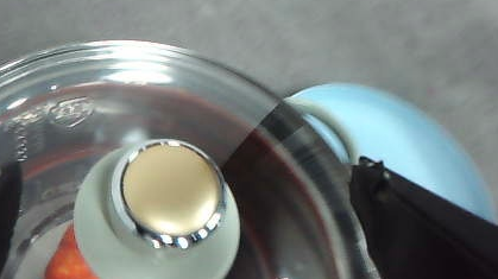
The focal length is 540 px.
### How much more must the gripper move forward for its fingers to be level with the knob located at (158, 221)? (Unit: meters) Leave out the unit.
0.054

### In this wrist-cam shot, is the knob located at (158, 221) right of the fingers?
no

